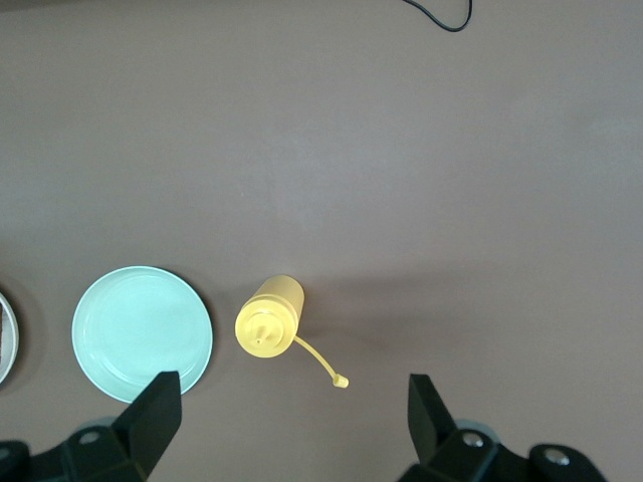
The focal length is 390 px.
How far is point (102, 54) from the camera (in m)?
0.542
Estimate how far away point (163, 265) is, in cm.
55.9
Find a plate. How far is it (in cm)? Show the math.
Location: (142, 325)
Edges: (72, 344), (209, 320)
Size in the image = sqrt((209 - 72)^2 + (344 - 320)^2) = 139 px
Actual size ≈ 19.5 cm
Depth = focal length * actual size / size in the image = 390 * 19.5 / 139 = 54.7 cm
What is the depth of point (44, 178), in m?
0.554
